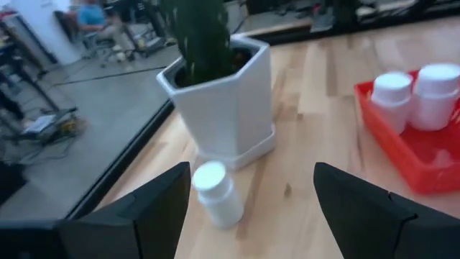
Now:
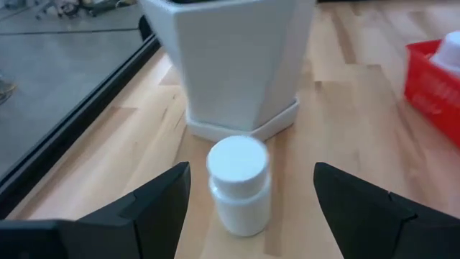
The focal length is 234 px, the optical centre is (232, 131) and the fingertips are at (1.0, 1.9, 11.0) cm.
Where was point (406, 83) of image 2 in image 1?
[362, 113]
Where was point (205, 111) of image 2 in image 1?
[206, 144]
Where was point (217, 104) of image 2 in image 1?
[210, 140]
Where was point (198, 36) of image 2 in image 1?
[190, 105]
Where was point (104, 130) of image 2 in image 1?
[143, 162]
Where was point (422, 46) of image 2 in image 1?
[363, 86]
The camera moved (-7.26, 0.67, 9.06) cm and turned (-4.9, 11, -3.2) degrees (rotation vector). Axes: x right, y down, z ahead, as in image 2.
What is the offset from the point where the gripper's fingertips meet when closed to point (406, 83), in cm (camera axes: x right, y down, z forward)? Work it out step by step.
Same point in image 1: (362, 113)
Lens distortion: small
Corrected for the turn = (362, 113) rotated by (4.9, -11, 3.2) degrees = (310, 101)
Disparity in x = 310 - 406 = -96 px
Pixels from centre = 310 - 232 = 78 px
Depth = (focal length · move right - pixels from centre · move ahead) / disparity = (234 · (-7.26) - 78 · 9.06) / (-96) = (-1698.84 - 706.68) / (-96) = -2405.52 / (-96) = 25.1 cm
Right of the camera ≈ 19.0 cm
Down from the camera ≈ -5.3 cm
Offset = (right, down, depth) - fingertips = (19.0, -5.3, 25.1) - (1.0, 1.9, 11.0) = (18.0, -7.2, 14.1) cm
Between the fingers? no
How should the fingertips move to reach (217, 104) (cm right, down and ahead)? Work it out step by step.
Same point in image 1: (210, 140)
Lens distortion: small
Corrected for the turn = (210, 140) rotated by (4.9, -11, 3.2) degrees = (163, 117)
Disparity in x = 163 - 217 = -54 px
Pixels from centre = 163 - 232 = -69 px
Depth = (focal length · move right - pixels from centre · move ahead) / disparity = (234 · (-7.26) - (-69) · 9.06) / (-54) = (-1698.84 - (-625.14)) / (-54) = -1073.7 / (-54) = 19.9 cm
Right of the camera = (x - centre x) · depth / focal length = (217 - 232) · 19.9 / 234 = -1.3 cm
Down from the camera = (y - centre y) · depth / focal length = (104 - 131) · 19.9 / 234 = -2.3 cm
Offset = (right, down, depth) - fingertips = (-1.3, -2.3, 19.9) - (1.0, 1.9, 11.0) = (-2.3, -4.2, 8.9) cm
Between the fingers? no
